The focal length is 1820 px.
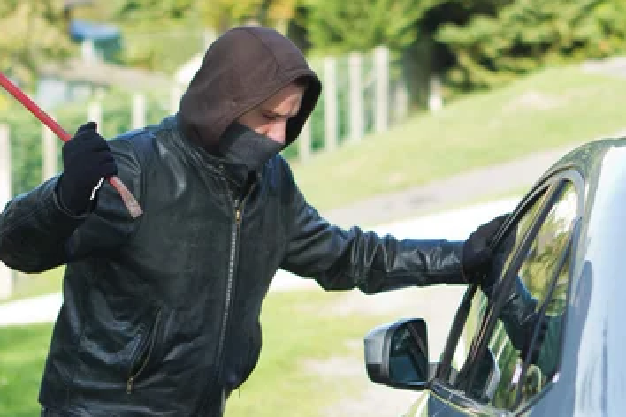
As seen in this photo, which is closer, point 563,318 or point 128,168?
point 563,318

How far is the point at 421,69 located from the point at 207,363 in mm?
35881

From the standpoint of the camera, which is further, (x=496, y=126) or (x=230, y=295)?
(x=496, y=126)

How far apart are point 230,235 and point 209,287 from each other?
13cm

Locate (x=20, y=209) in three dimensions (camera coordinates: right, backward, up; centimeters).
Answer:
(-61, -378, 0)

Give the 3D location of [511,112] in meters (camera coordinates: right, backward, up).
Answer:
(3.17, -28.91, 1.54)

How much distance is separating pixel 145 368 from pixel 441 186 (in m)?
20.7

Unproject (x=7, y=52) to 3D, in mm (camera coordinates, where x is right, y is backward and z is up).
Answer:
(-5813, -34795, 2983)

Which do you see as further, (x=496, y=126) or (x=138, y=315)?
(x=496, y=126)

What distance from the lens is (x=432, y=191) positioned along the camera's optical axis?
24.2 meters

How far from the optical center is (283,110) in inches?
158

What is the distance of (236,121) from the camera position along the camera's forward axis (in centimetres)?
392

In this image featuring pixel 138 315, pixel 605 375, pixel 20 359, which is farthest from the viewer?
pixel 20 359

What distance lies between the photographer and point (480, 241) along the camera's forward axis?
4305mm

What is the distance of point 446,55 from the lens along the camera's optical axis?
40256mm

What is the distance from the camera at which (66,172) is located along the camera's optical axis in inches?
143

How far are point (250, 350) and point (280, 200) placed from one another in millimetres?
359

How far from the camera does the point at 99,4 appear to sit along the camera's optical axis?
75.0m

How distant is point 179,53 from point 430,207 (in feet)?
103

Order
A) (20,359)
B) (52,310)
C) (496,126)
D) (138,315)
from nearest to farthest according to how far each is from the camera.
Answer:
(138,315)
(20,359)
(52,310)
(496,126)

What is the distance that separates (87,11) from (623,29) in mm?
46042

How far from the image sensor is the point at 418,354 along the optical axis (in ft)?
13.9

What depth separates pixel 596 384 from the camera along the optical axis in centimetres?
251
